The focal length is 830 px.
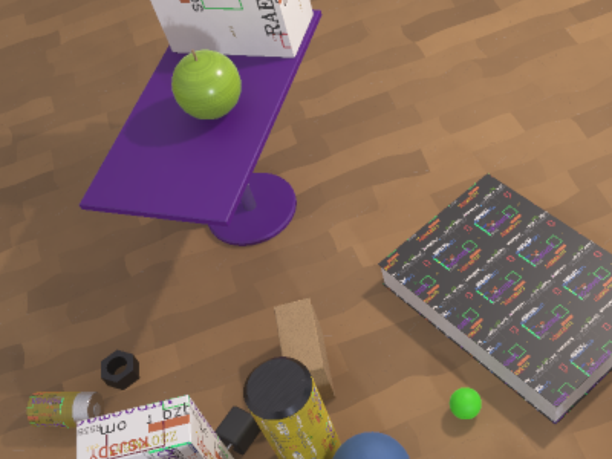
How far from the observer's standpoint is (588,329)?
69.1 cm

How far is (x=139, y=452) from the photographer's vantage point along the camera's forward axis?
1.788 ft

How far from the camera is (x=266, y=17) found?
77.3 centimetres

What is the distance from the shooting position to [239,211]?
35.40 inches

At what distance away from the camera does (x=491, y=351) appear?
27.48 inches

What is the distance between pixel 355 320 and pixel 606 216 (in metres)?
0.267

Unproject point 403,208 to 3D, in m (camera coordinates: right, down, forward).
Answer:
(0.101, -0.021, 0.864)

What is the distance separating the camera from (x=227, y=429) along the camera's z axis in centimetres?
71.2

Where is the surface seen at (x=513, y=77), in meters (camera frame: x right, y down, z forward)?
(0.235, -0.172, 0.951)

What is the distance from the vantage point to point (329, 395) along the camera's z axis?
73.4 cm

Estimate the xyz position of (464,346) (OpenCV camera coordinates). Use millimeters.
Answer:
(144, 106, 739)

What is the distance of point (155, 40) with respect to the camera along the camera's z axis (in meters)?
1.135

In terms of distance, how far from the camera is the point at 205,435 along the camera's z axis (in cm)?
58.3
